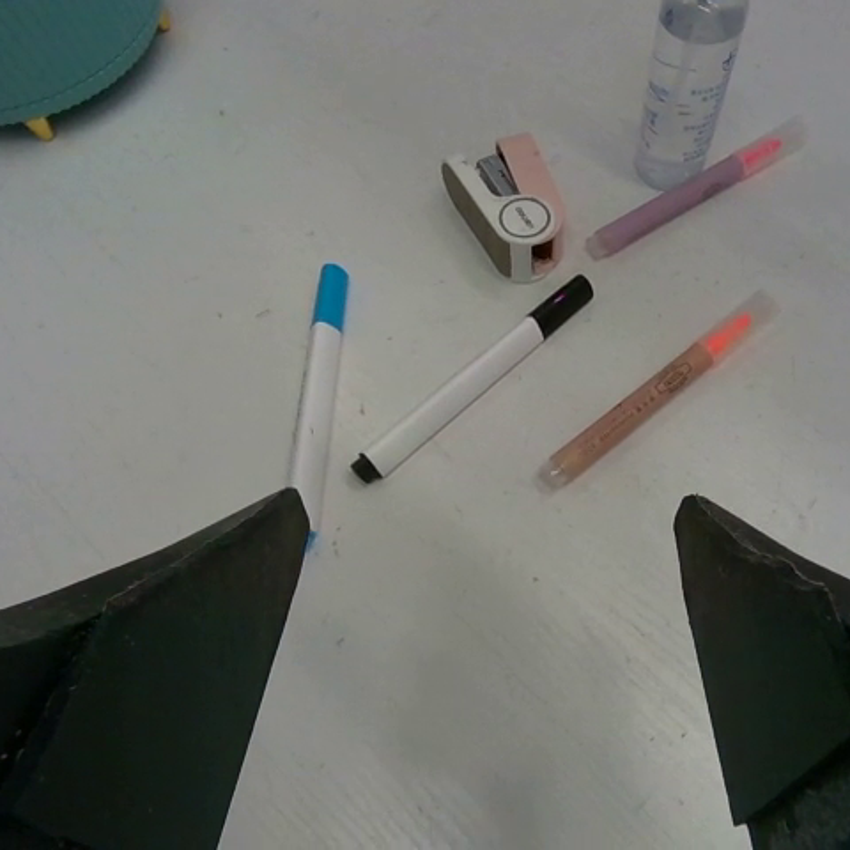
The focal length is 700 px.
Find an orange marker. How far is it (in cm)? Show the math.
Pixel: (703, 355)
Endpoints: (543, 483), (772, 300)
Apparent size = √((772 − 543)² + (483 − 300)²) = 293 px
Actual size ≈ 12.3 cm
Depth = focal length × actual size / apparent size = 700 × 12.3 / 293 = 29.4 cm
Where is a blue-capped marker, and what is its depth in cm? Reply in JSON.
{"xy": [323, 367], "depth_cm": 28.2}
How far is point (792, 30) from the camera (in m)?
0.355
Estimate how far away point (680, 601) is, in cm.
24.5
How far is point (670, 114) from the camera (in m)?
0.280
